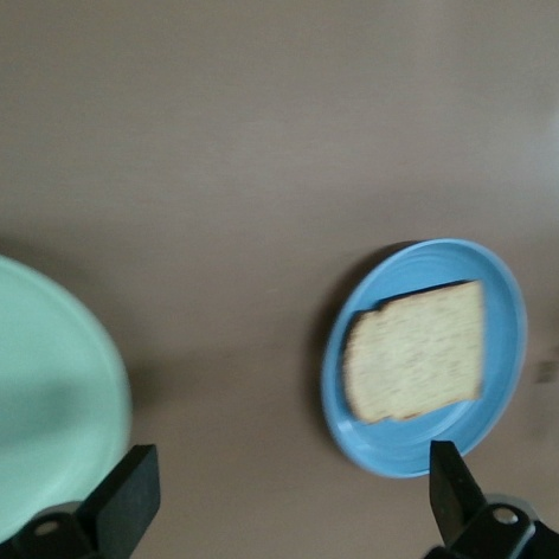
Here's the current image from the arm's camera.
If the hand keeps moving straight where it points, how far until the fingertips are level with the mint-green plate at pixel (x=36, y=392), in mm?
97

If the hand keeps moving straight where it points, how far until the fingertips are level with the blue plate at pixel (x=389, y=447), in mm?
210

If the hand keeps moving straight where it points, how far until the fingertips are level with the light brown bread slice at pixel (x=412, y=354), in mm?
205

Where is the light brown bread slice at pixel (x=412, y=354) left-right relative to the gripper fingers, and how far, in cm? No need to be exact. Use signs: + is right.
8

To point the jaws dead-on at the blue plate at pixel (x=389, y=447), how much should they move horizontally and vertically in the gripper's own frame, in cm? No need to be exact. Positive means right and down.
6, 10

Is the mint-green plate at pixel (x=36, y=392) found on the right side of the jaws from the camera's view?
No.

